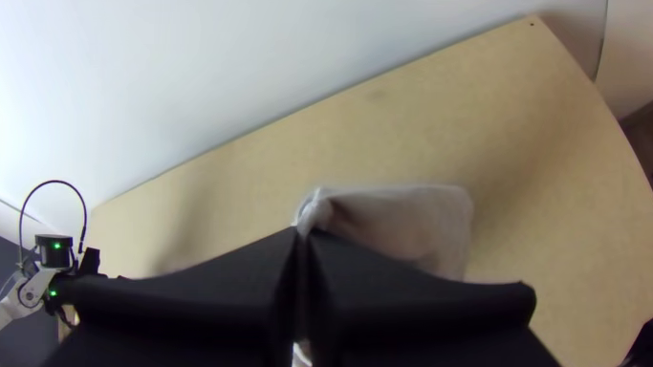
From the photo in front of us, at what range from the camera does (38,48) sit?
0.363 metres

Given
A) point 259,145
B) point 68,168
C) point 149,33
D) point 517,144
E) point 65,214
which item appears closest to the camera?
point 517,144

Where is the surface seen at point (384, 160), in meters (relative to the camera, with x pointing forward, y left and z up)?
(0.448, -0.080, 0.032)

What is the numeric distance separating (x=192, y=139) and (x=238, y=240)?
0.262 metres

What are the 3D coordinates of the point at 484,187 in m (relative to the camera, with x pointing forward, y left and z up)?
(0.366, -0.191, -0.009)

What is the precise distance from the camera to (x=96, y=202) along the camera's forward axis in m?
0.803

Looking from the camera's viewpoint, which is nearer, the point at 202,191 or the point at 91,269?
the point at 91,269

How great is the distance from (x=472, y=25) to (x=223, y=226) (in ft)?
1.820

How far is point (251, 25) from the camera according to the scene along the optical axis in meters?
0.440

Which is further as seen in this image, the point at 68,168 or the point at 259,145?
the point at 68,168

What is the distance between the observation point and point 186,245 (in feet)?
1.845

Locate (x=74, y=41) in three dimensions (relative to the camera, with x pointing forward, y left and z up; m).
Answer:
(0.381, 0.412, 0.223)

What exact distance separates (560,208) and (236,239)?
0.465m

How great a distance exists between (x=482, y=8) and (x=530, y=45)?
112 mm

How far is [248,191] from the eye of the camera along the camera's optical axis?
1.786ft

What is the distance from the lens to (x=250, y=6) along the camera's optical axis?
413 mm

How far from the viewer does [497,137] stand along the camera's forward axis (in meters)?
0.380

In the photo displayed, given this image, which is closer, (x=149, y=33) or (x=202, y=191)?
(x=149, y=33)

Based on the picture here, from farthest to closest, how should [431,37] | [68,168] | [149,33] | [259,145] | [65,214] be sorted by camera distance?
[65,214]
[68,168]
[259,145]
[431,37]
[149,33]

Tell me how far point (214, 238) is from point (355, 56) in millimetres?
391

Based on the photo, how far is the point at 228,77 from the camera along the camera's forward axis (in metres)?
0.521

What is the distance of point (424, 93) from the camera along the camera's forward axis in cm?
46.0

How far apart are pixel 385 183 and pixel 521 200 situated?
7.06 inches
